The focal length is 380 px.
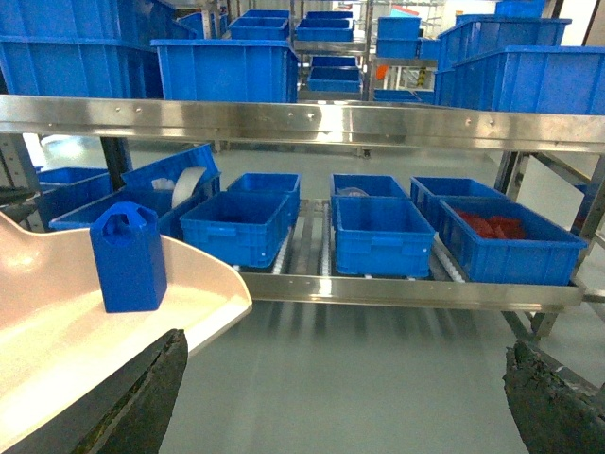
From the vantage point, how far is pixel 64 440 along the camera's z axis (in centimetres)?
6.3

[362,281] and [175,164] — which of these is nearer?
[362,281]

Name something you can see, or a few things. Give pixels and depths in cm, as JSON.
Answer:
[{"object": "tray", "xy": [57, 331], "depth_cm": 29.6}]

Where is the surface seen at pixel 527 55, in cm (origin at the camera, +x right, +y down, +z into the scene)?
(55.4, -46.3, 96.2)

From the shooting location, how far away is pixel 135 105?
981 mm

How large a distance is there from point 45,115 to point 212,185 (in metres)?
0.85

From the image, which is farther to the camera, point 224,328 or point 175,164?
point 175,164

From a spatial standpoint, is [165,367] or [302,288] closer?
[165,367]

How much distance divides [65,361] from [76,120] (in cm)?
97.1

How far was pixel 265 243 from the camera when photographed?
51.08 inches

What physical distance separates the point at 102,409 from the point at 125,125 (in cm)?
109.5

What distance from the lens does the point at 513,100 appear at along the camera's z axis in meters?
1.02

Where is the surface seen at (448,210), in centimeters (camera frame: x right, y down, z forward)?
(56.1, -10.2, 153.9)

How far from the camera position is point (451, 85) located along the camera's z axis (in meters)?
1.46

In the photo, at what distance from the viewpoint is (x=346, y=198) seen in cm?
163.7

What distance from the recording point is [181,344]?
9.6 cm

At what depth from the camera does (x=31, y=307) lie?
30.7 centimetres

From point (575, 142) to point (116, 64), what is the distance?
4.107ft
